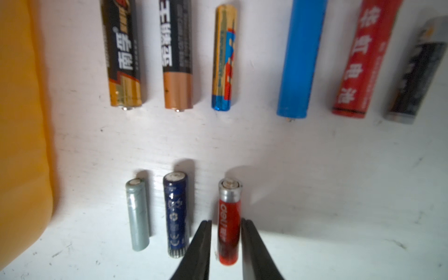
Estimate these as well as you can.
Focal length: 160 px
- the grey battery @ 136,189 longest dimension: 0.044 m
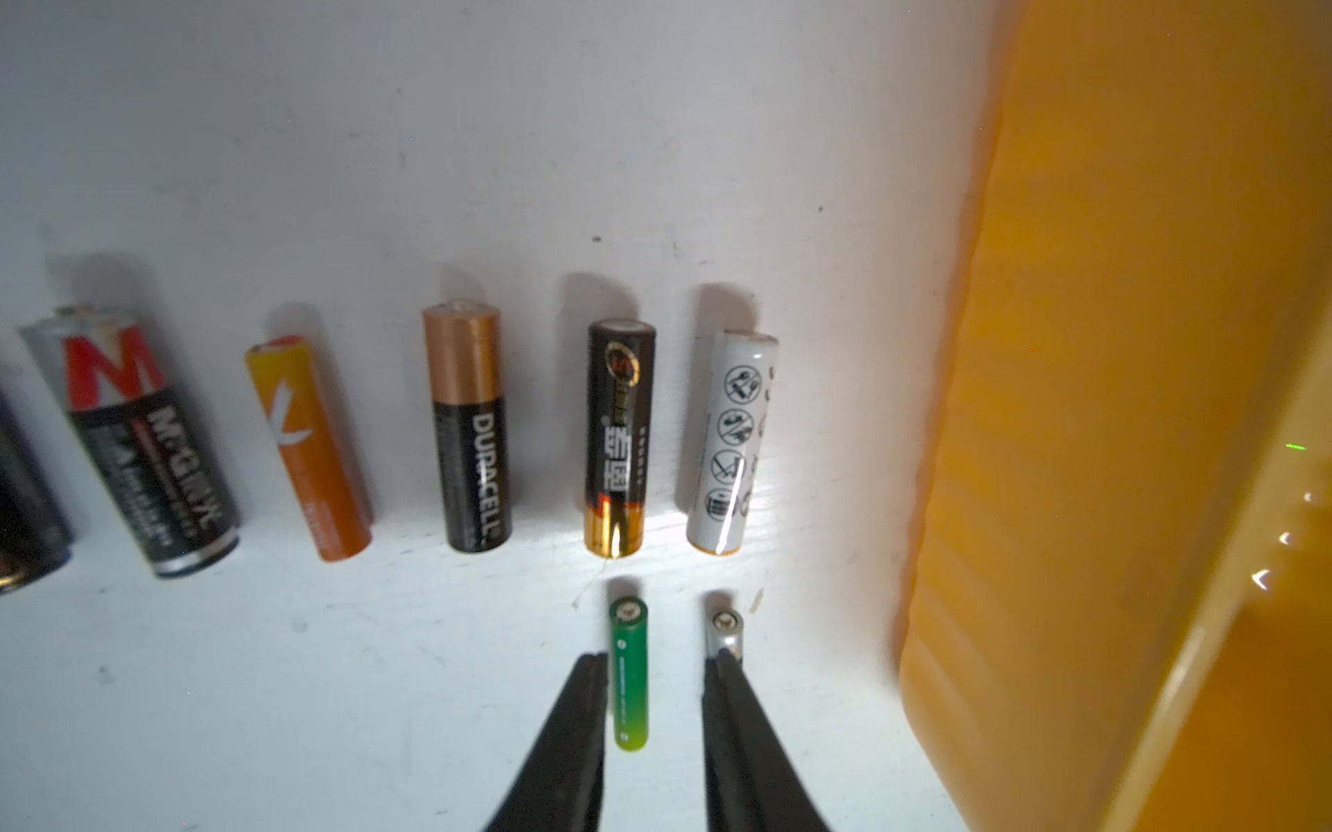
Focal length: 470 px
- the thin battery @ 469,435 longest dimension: 0.048 m
